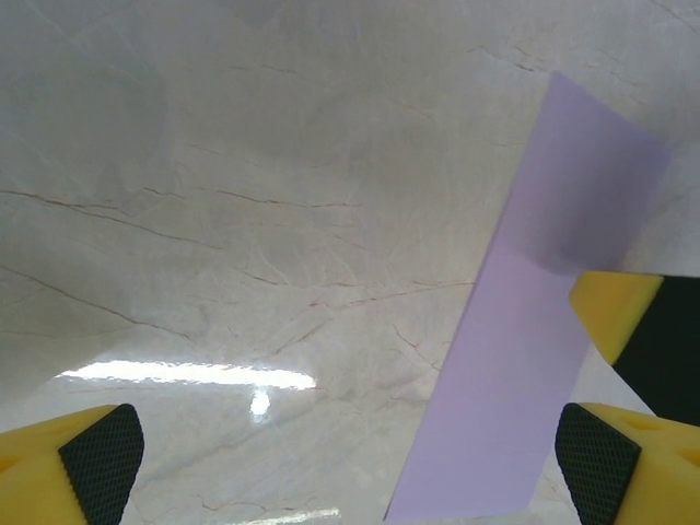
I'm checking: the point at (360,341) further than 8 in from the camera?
No
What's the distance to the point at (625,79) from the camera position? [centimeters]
Depth: 17.7 cm.
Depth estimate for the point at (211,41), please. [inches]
About 4.0 in from the camera.
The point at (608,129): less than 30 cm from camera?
Yes
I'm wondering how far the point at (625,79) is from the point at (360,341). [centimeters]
Looks like 15.5 cm.
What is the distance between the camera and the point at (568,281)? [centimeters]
About 20.0 cm.
